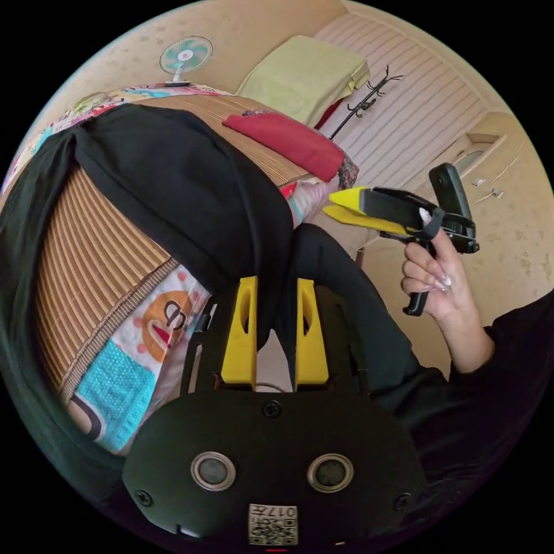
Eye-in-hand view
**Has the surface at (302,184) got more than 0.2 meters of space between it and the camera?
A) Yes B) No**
A)

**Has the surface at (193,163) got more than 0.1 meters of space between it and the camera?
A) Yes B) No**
A)

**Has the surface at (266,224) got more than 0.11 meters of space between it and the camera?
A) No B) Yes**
B)

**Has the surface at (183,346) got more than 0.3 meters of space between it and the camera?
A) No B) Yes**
A)

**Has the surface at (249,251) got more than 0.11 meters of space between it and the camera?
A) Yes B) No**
A)

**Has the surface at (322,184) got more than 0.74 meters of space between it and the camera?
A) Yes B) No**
B)

